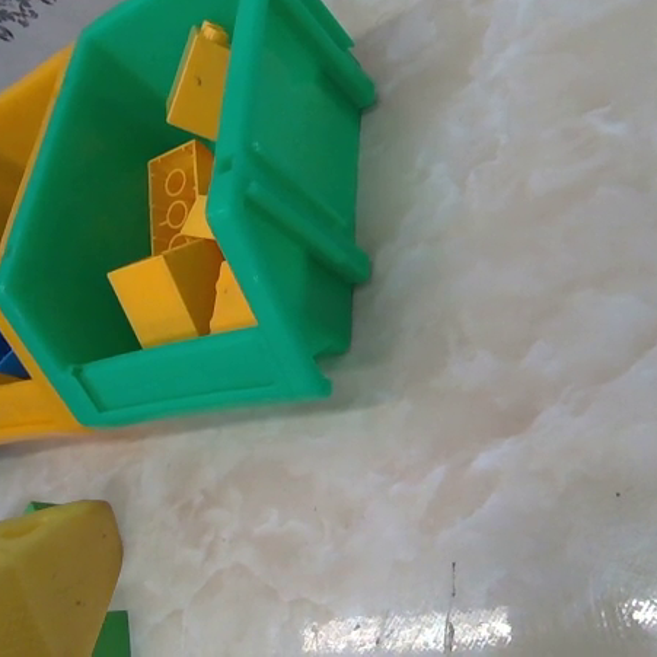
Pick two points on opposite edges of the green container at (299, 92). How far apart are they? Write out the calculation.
Actual size ≈ 13.0 cm
Opposite edges: (26, 188), (354, 196)
Size in the image = √((354 - 26)² + (196 - 188)²) = 328 px
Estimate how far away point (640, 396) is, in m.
0.160
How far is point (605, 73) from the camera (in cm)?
20.4
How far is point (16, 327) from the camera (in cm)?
21.2
